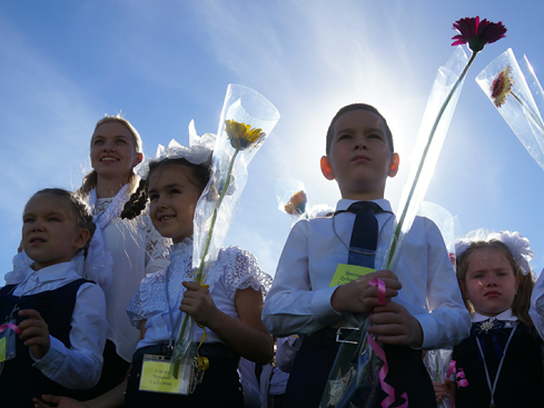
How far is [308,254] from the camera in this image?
2316mm

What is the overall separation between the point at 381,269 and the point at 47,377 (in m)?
1.65

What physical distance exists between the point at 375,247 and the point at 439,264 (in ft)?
1.01

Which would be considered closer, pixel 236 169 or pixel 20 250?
pixel 236 169

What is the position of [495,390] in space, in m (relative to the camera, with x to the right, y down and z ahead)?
(1.22, 1.02, 2.89)

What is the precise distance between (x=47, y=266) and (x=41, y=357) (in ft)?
2.44

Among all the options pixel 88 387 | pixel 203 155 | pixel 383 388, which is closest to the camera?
pixel 383 388

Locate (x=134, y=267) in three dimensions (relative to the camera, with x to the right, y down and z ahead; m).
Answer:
(-0.87, 0.40, 3.45)

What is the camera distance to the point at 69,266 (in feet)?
9.79

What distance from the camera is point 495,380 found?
2918mm

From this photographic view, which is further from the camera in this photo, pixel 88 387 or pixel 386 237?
pixel 88 387

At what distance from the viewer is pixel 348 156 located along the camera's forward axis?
8.03 feet

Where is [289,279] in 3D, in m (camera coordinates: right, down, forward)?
(0.08, 0.31, 2.24)

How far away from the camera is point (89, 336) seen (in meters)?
2.69

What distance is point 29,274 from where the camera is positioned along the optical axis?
3.07 m

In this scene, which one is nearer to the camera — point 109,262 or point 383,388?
point 383,388

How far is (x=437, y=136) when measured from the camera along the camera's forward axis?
2143 millimetres

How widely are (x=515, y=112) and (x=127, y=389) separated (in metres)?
2.18

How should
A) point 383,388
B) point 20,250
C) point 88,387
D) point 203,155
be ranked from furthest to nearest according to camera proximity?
point 20,250, point 203,155, point 88,387, point 383,388

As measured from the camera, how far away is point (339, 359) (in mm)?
1850

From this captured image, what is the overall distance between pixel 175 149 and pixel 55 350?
128 centimetres

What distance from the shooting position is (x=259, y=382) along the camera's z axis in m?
3.23

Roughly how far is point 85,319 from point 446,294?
176 centimetres
